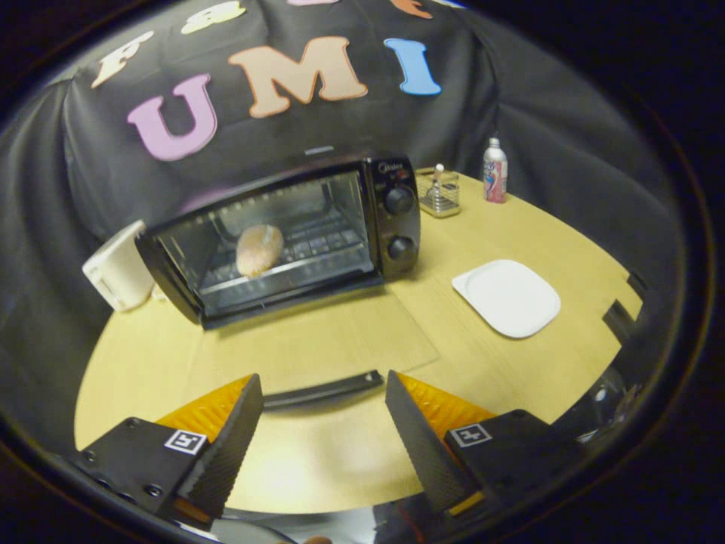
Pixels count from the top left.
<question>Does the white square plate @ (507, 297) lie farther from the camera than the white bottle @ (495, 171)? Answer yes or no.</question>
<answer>No</answer>
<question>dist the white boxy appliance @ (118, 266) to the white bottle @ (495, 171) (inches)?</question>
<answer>Around 35.3 inches</answer>
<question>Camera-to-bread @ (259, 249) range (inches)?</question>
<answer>Around 11.3 inches</answer>
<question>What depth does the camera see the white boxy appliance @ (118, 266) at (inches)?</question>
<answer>Around 12.9 inches</answer>
